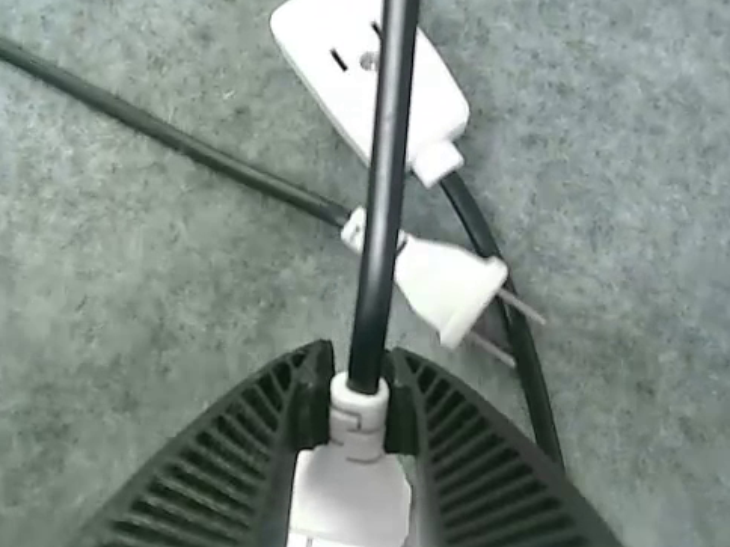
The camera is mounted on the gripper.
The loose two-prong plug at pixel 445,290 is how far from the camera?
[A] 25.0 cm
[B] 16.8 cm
B
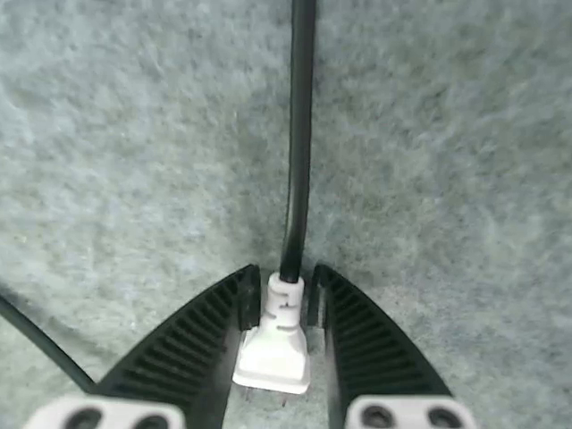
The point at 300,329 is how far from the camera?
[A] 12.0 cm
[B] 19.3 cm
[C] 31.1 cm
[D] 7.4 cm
A
